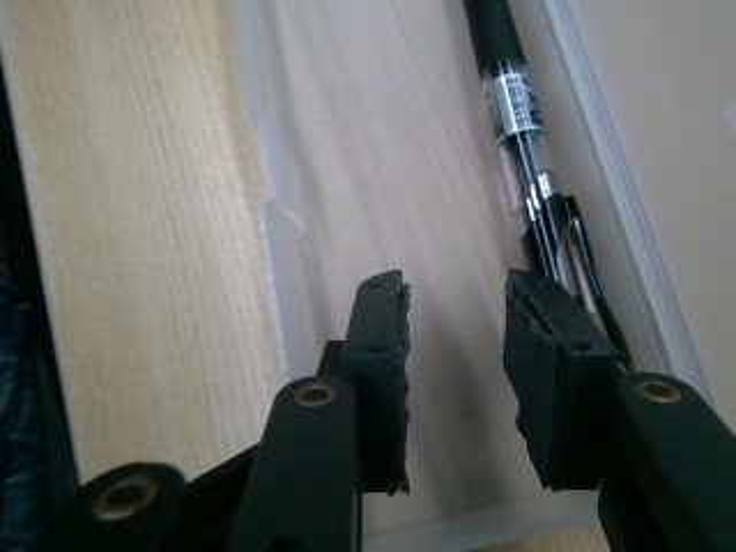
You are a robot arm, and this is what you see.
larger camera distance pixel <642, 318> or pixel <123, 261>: pixel <123, 261>
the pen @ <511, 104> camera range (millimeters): 114
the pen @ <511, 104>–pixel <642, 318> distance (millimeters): 58
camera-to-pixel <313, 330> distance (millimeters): 119
